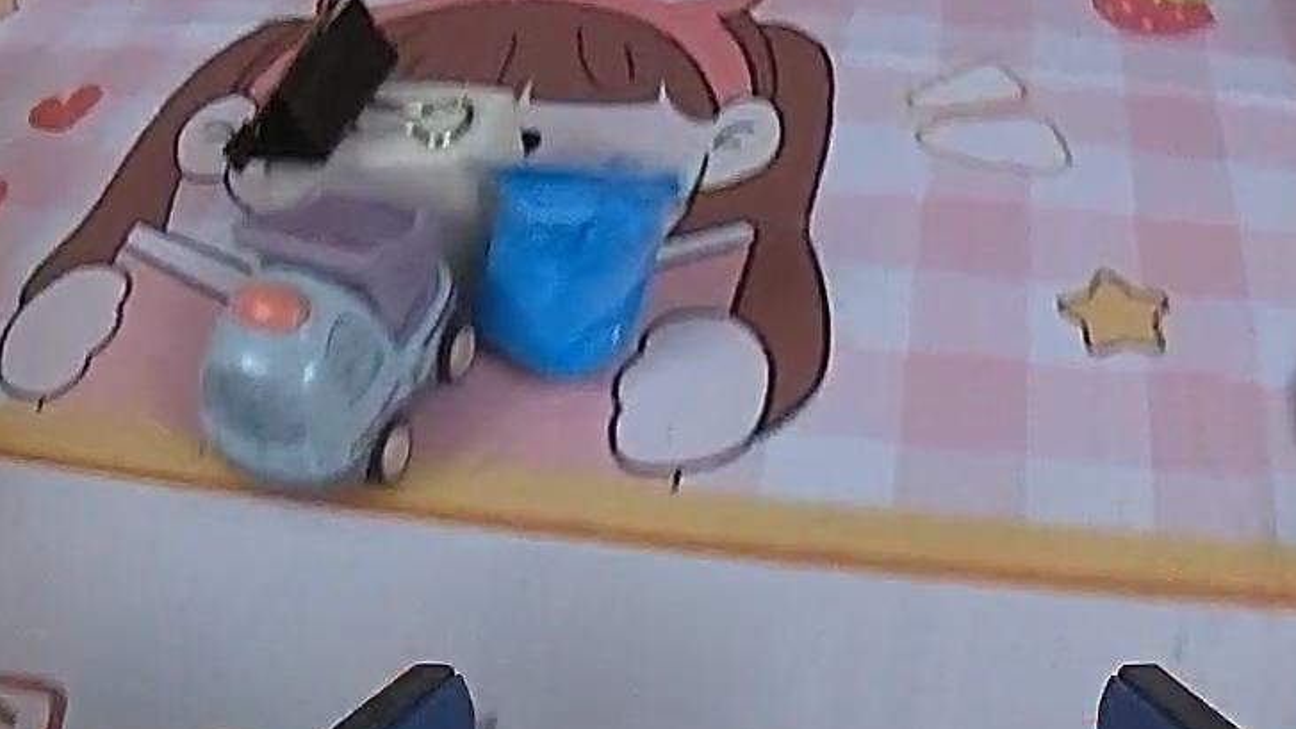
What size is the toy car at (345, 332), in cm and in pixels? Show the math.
Physical size ≈ 6.0 cm
Edge pixels: (306, 491), (378, 200)
Apparent size = √((378 − 306)² + (491 − 200)²) = 300 px
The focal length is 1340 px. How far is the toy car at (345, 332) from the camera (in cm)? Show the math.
Distance from the camera = focal length × physical size / apparent size = 1340 × 6.0 / 300 = 26.8 cm
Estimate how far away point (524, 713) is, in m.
0.230
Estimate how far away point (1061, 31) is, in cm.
37.4
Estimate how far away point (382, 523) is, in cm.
25.7
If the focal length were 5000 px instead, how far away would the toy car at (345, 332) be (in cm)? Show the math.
Distance from the camera = focal length × physical size / apparent size = 5000 × 6.0 / 300 = 100.0 cm
